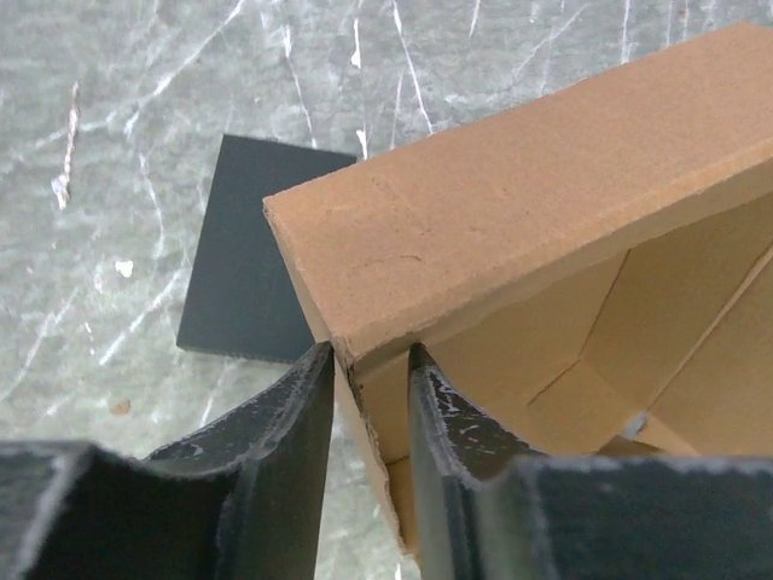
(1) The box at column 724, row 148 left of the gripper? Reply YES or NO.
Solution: NO
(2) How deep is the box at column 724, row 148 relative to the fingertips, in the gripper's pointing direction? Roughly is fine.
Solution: 5 centimeters
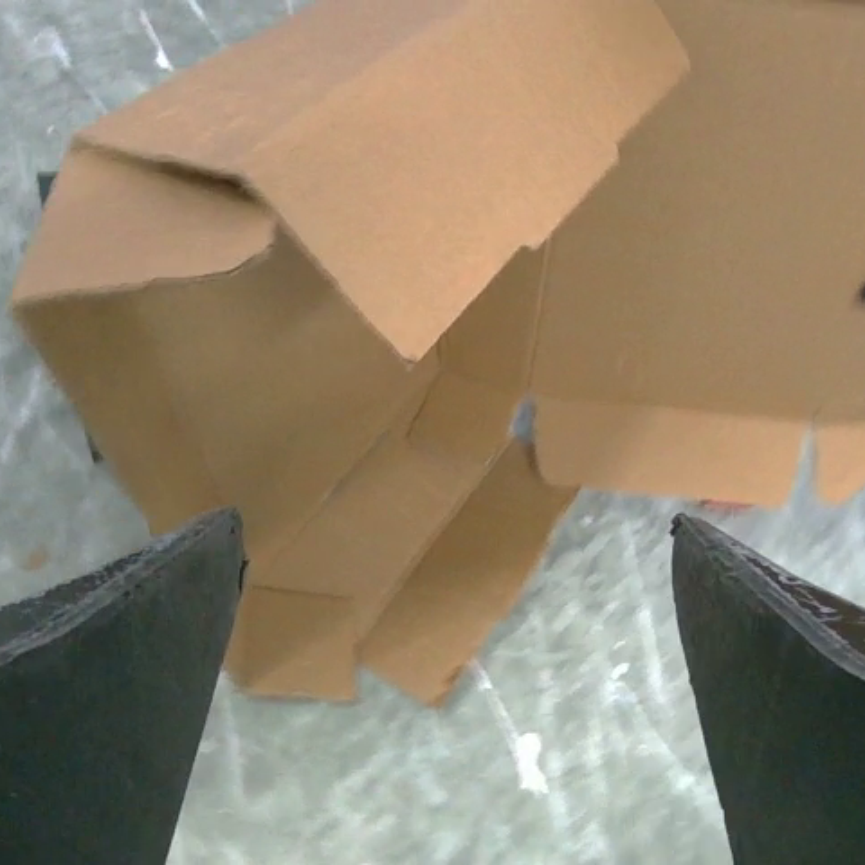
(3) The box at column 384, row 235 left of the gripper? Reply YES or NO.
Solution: YES
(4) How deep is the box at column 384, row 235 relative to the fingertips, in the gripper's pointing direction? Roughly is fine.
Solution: 8 centimeters
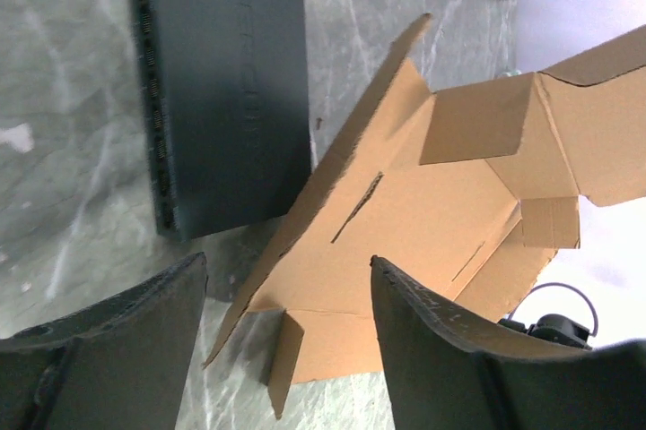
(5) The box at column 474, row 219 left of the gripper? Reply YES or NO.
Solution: NO
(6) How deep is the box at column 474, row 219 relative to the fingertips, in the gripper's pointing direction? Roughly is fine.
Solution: 17 centimeters
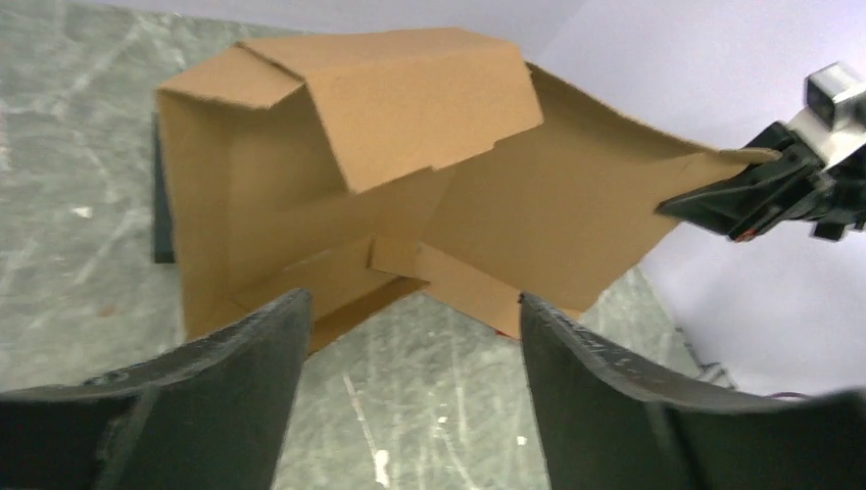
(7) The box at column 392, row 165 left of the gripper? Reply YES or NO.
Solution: YES
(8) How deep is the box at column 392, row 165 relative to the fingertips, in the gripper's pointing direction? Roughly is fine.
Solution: 10 centimeters
